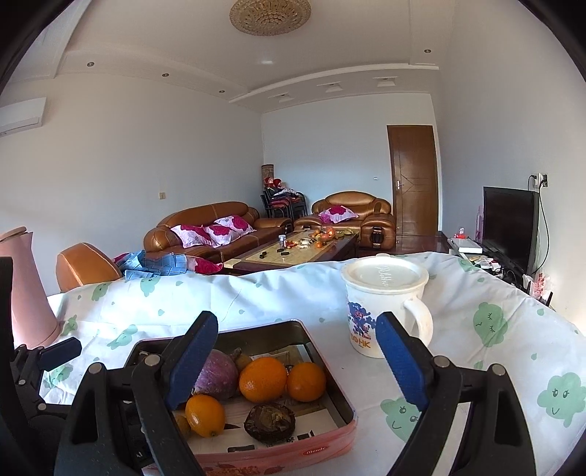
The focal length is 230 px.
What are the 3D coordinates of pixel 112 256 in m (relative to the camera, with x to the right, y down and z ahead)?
(-2.077, 0.043, 1.941)

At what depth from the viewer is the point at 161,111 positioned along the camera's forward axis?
7.451ft

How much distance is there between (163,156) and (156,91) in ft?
3.407

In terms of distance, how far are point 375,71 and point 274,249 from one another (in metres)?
3.149

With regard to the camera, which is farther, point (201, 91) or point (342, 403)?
point (201, 91)

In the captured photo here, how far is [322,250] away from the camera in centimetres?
179.8

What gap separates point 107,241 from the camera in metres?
1.874

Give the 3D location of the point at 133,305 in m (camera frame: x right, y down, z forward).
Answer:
(-0.285, 0.093, 0.312)

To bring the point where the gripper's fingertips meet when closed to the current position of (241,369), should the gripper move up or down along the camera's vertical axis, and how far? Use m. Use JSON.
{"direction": "down", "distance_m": 0.080}

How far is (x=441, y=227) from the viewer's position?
3595 millimetres

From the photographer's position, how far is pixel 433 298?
0.909 ft

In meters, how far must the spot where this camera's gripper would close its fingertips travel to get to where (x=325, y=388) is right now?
0.100

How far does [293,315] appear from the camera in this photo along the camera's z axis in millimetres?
307

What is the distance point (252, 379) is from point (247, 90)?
4.326 metres

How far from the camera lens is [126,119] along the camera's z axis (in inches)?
72.09

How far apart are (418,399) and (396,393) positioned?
0.480 ft

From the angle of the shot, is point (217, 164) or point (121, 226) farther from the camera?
point (217, 164)

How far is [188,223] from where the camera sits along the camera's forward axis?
2616 millimetres

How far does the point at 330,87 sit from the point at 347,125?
0.837 meters

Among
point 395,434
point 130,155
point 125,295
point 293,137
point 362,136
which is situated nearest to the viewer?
point 395,434

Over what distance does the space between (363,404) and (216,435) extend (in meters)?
0.132

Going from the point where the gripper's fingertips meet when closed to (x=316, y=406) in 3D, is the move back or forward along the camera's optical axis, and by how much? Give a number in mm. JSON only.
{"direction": "forward", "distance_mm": 41}

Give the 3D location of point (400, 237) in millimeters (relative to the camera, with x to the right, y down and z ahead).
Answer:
(1945, -268, 3839)

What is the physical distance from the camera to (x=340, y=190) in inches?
162.90

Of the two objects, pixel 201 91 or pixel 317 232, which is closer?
pixel 317 232

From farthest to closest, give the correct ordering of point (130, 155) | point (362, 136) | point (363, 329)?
point (362, 136)
point (130, 155)
point (363, 329)

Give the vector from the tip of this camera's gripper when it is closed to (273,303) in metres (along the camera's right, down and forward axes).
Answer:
(-0.033, 0.037, 0.186)
